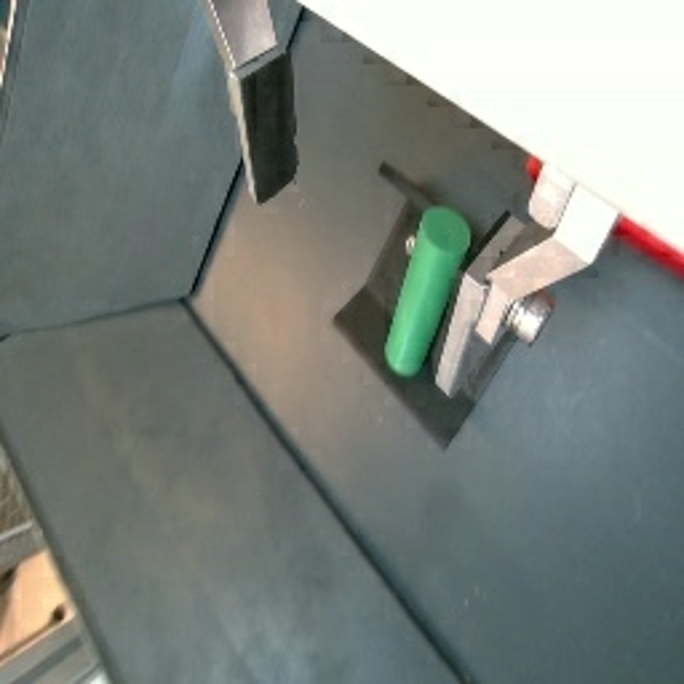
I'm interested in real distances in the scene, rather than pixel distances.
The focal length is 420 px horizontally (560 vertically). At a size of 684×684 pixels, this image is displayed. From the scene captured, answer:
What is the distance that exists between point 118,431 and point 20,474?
0.095 m

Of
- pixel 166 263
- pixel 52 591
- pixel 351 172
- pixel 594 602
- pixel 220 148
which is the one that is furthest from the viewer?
pixel 52 591

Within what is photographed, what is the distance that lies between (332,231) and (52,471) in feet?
1.065

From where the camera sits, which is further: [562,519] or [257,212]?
[257,212]

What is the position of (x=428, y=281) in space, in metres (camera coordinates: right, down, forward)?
(0.061, -0.029, 0.268)

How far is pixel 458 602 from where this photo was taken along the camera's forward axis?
349mm

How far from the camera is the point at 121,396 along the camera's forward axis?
0.436 metres

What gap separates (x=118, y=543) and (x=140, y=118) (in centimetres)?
30.1

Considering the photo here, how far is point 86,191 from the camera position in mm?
419

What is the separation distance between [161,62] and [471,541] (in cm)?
42.0

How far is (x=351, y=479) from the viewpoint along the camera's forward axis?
0.392 m

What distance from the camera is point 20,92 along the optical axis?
1.248 ft

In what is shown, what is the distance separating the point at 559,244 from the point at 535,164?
0.653 ft

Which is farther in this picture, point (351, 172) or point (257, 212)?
point (257, 212)

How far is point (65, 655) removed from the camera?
380 millimetres

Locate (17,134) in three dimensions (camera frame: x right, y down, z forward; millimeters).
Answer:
(-302, -148, 393)

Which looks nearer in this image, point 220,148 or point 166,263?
point 220,148

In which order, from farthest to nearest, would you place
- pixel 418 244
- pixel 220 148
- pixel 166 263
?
pixel 166 263
pixel 220 148
pixel 418 244

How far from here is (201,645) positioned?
0.350m

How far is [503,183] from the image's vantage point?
31.3 cm

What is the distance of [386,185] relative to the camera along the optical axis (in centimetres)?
35.8

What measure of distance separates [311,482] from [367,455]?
64mm

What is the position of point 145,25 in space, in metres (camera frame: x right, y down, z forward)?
(-0.169, -0.213, 0.370)
